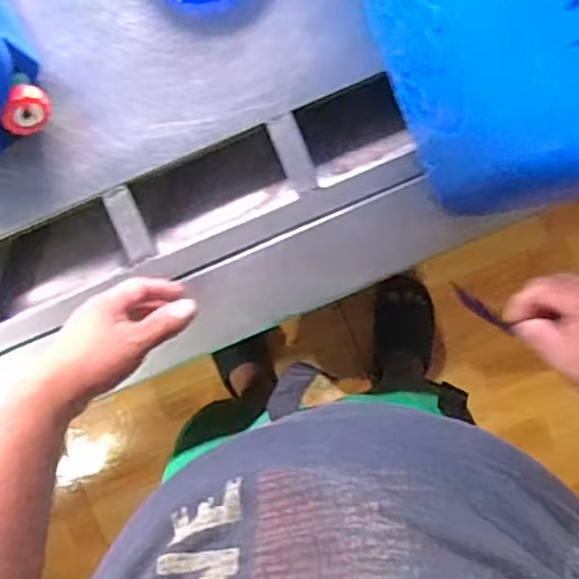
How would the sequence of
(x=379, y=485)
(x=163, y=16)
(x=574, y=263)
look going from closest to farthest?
(x=379, y=485) → (x=163, y=16) → (x=574, y=263)

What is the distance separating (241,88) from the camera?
0.65 metres

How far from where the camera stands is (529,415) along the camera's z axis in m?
1.32

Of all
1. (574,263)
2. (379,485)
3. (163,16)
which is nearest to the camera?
(379,485)

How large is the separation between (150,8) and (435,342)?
0.90m

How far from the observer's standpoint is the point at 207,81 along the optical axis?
64.9 cm

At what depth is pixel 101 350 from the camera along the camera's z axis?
0.47 metres

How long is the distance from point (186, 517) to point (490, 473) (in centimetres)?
15.2

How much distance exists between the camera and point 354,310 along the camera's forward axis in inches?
51.71

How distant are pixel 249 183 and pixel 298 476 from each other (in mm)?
414

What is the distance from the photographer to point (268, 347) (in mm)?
1313

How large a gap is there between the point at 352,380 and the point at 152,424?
1.326 feet

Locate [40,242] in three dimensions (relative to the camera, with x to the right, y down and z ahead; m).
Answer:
(-0.281, -0.052, 0.747)

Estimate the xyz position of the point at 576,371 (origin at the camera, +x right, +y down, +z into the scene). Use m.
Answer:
(0.202, 0.058, 0.469)

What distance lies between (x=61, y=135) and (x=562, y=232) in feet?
3.18

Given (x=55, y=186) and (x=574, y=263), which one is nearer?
(x=55, y=186)

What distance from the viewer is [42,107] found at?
1.970ft

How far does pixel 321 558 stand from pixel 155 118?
49.1 cm

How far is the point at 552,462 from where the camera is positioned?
4.353 feet

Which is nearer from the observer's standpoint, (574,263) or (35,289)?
(35,289)

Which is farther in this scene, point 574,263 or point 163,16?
point 574,263

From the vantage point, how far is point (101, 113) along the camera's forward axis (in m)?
0.65

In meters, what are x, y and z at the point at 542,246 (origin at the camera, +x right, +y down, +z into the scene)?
(0.488, -0.083, 1.291)
